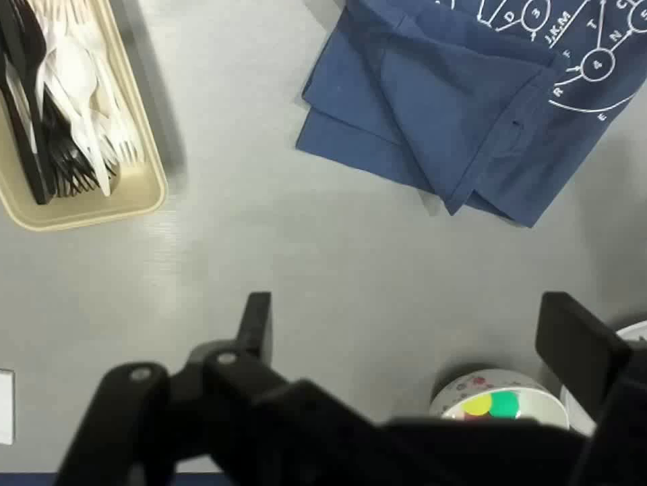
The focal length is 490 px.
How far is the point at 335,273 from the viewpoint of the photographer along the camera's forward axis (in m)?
0.570

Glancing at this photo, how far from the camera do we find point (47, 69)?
1.400ft

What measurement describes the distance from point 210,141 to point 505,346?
44.6 centimetres

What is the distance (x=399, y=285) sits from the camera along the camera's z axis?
586mm

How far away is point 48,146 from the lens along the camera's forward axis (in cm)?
45.5

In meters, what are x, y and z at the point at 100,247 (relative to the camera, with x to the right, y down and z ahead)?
(-0.242, 0.005, 0.529)

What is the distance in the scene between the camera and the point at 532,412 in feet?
2.106

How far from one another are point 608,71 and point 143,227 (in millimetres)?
484

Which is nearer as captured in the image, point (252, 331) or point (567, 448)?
point (567, 448)

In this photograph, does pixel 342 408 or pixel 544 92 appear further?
pixel 544 92

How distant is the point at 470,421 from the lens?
0.098 metres

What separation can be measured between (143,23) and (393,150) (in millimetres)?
260

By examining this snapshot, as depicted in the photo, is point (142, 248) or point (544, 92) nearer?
point (544, 92)

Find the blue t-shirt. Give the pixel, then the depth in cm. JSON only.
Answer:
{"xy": [433, 101], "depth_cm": 46.7}

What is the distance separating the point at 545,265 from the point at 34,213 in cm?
55.3

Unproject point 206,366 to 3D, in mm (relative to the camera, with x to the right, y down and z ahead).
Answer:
(-27, 28, 112)

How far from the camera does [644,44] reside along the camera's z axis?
1.502ft

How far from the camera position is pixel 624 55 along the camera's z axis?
46.5 centimetres
